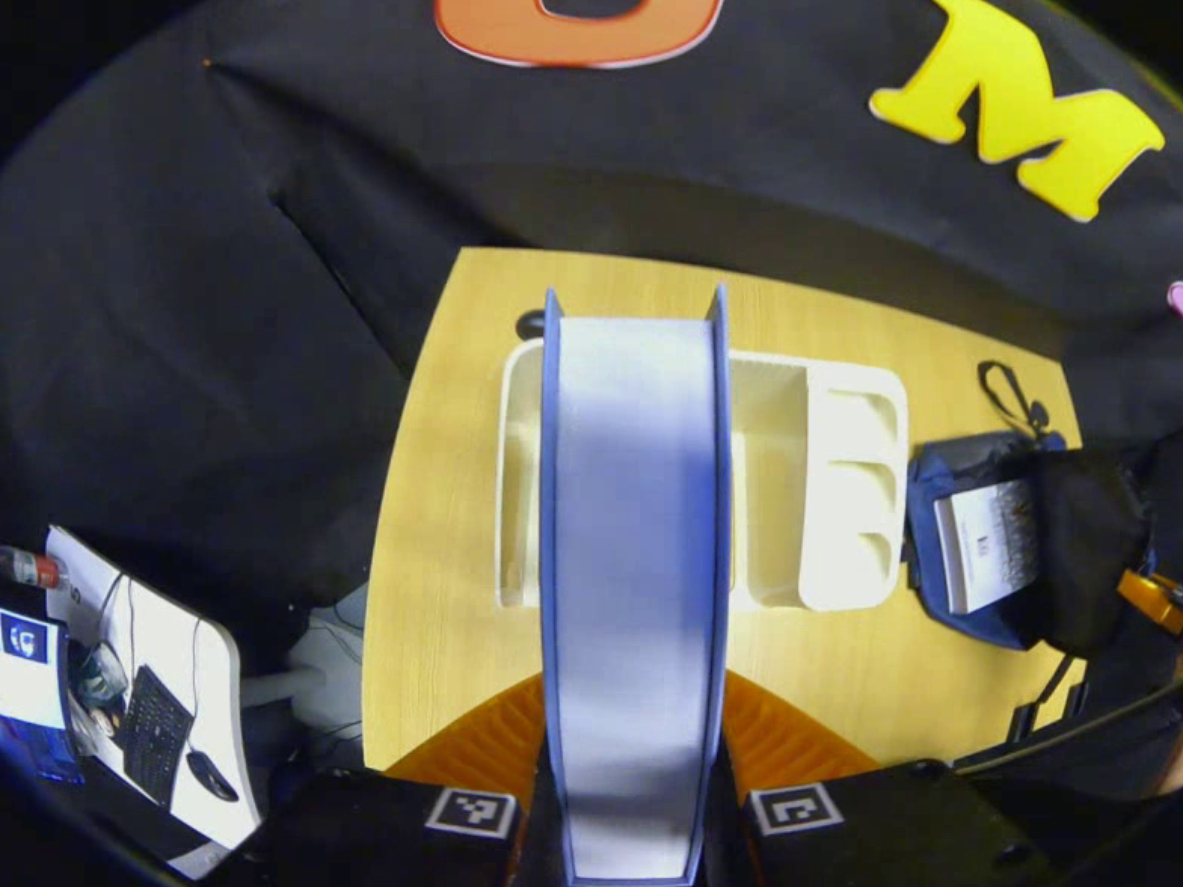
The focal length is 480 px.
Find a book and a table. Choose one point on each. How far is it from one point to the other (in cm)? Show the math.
Book: pixel (631, 586), depth ≈ 11.5 cm
Table: pixel (429, 586), depth ≈ 43.6 cm
Difference across the image ≈ 23.2 cm
Depth difference = 43.6 - 11.5 = 32.1 cm
Distance = sqrt(difference across the image^2 + depth difference^2) = sqrt(23.2^2 + 32.1^2) = 39.6 cm
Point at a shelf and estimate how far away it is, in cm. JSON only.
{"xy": [821, 495], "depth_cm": 34.9}
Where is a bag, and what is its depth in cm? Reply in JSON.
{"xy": [958, 525], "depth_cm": 46.1}
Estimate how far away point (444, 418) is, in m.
0.491
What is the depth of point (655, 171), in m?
0.394
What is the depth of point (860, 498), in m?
0.355
